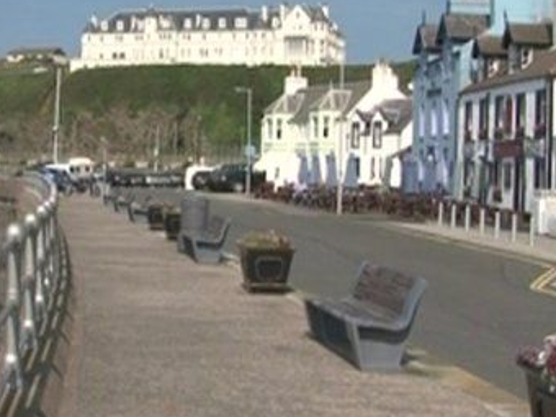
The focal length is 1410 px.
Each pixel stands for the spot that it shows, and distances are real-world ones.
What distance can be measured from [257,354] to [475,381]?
228cm

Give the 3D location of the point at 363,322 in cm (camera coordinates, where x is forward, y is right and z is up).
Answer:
(1313, 77, -105)

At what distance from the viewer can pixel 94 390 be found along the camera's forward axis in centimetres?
1144

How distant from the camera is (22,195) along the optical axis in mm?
47726

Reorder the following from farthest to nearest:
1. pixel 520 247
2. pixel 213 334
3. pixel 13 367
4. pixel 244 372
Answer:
pixel 520 247 > pixel 213 334 > pixel 244 372 > pixel 13 367

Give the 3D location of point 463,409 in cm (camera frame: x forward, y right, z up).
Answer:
(1119, 142, -155)

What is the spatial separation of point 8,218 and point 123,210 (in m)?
4.61

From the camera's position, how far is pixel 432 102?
231ft

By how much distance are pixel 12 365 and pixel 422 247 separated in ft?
106

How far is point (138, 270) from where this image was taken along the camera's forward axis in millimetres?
24816

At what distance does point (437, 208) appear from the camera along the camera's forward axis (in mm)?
60663

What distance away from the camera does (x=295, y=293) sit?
21.0 metres

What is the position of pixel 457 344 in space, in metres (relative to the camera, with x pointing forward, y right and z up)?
(18.52, 2.27, -1.73)

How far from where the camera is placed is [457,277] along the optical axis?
31120mm

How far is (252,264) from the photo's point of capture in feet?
66.9

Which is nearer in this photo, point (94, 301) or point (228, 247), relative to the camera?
point (94, 301)

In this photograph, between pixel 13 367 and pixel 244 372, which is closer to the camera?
pixel 13 367

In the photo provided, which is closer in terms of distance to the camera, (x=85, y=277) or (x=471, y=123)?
(x=85, y=277)

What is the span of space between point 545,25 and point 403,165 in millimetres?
20643

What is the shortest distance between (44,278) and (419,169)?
2288 inches

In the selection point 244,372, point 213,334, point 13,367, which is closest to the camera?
point 13,367

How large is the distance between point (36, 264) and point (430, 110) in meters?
58.5

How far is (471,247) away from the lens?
43.3 m
